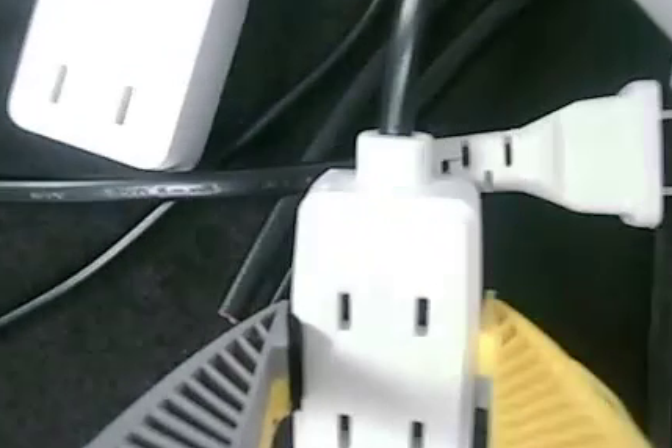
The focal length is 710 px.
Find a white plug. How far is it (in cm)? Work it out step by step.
Pixel: (387, 285)
Edges: (291, 299), (477, 311)
Apparent span = √((477 - 291)² + (311 - 299)²) = 186 px
Physical span ≈ 2.9 cm
Depth = focal length × physical span / apparent span = 710 × 2.9 / 186 = 11.1 cm
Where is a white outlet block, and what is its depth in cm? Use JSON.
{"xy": [140, 11], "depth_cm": 11.9}
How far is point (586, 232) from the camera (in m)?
0.131
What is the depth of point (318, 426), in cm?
11.4
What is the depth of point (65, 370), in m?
0.147
